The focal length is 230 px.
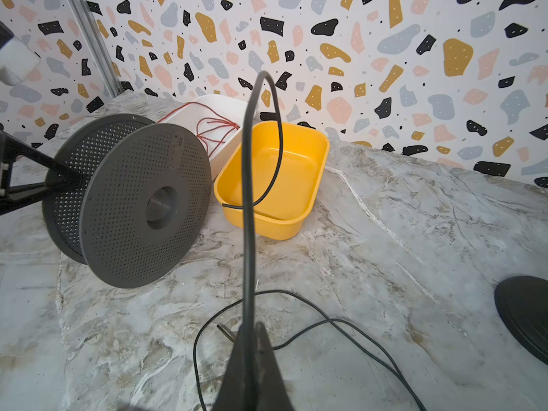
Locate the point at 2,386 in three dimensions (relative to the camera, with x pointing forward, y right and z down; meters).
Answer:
(0.242, -0.319, 0.199)

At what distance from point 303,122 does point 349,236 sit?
32.0 cm

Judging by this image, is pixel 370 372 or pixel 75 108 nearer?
pixel 370 372

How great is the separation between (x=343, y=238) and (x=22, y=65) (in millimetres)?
424

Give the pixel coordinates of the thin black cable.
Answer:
[249,213]

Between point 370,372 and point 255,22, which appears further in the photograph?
point 255,22

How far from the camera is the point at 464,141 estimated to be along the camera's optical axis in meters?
0.519

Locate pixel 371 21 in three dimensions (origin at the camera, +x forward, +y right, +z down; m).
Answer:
(0.433, 0.172, -0.309)

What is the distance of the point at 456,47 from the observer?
0.426 m

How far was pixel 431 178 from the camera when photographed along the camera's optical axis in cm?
51.2

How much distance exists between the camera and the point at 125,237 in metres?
0.245

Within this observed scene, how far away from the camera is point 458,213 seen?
1.495 ft

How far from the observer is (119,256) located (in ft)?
0.801

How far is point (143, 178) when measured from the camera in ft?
0.798

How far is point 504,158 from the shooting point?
1.697ft

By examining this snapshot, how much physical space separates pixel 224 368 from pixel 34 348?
24.6cm

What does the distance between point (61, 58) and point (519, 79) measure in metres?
0.993

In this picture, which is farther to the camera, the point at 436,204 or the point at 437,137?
the point at 437,137
